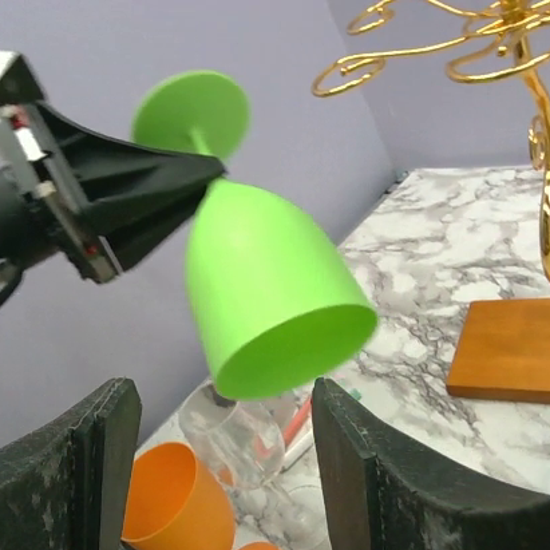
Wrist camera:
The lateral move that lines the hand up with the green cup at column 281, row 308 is 2.3 cm to the right.
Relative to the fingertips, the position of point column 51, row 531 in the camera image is lower.
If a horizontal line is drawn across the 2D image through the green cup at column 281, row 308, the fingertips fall below it.
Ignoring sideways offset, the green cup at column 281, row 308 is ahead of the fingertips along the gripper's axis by 6.6 cm.
